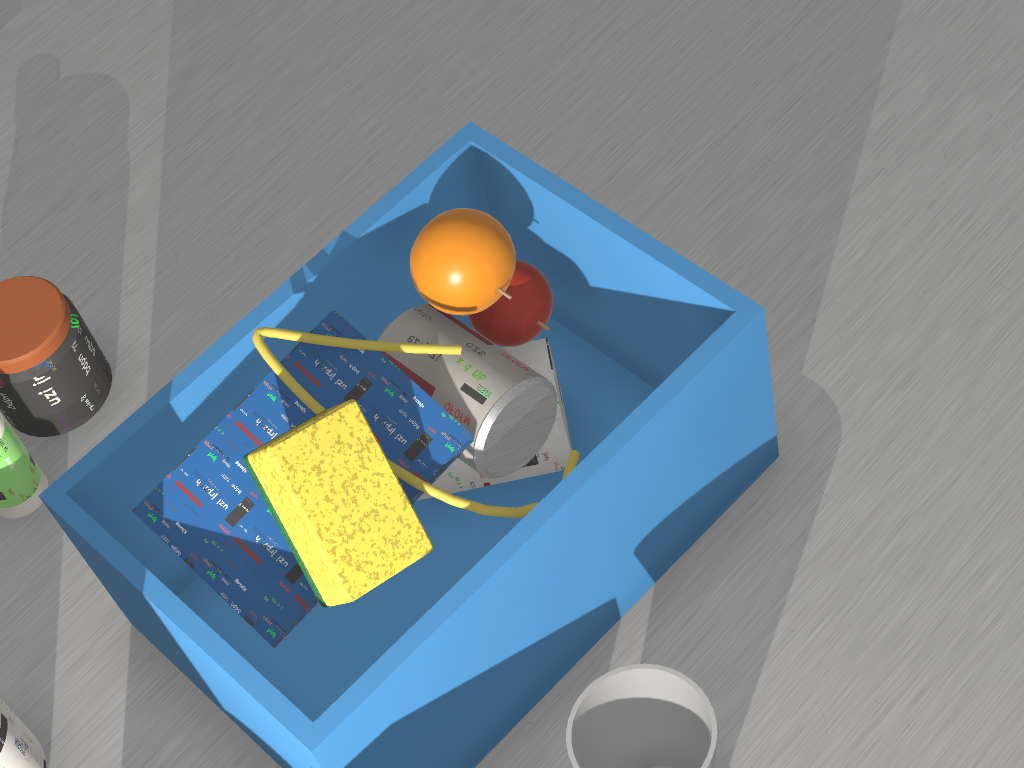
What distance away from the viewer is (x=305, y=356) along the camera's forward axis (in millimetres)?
1167

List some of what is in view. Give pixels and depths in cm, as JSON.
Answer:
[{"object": "can", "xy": [477, 389], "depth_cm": 116.7}]

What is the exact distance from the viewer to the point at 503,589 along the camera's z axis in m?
1.083

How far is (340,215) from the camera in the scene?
57.77 inches

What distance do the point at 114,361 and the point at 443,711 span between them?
0.459 meters

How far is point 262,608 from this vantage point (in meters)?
1.126

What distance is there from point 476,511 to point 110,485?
0.236 m

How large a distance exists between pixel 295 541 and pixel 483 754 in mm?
199

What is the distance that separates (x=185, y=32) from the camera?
63.69 inches

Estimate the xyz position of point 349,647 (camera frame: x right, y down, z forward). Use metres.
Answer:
(-0.108, 0.176, 1.244)

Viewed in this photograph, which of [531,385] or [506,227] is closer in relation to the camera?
[531,385]

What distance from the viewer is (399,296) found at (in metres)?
1.293

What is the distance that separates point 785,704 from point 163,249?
624mm

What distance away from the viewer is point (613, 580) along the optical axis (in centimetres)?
118.6

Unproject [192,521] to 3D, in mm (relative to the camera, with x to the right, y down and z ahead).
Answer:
(-195, 84, 1141)

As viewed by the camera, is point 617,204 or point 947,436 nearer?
point 947,436

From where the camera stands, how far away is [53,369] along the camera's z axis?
4.366 feet

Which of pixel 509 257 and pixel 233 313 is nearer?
pixel 509 257
